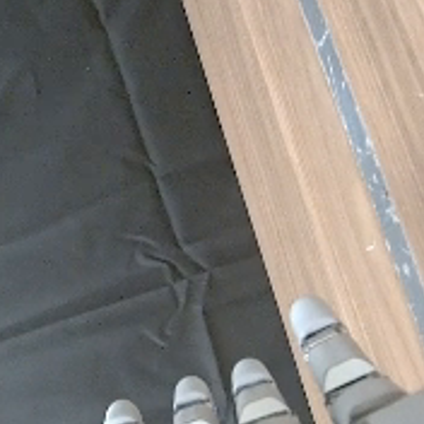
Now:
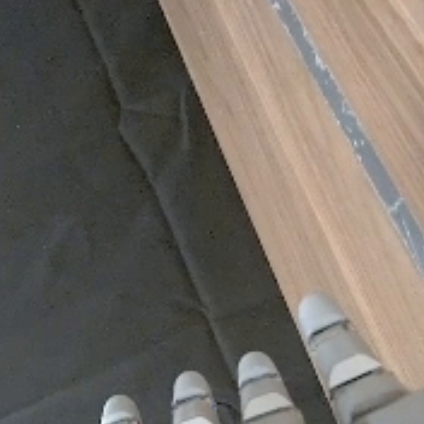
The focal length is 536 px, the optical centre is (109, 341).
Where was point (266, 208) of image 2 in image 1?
[217, 55]
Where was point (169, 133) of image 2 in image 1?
out of view
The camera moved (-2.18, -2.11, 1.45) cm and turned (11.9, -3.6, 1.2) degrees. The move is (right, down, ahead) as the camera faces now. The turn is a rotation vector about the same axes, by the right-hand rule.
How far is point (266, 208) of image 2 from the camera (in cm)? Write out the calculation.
Match in image 1: (217, 55)
Lens distortion: small, but non-square pixels can throw off triangulation
Estimated depth ≈ 50.4 cm
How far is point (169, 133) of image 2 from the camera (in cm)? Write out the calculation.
Match in image 1: out of view, so can't triangulate
Estimated depth ≈ 65.2 cm
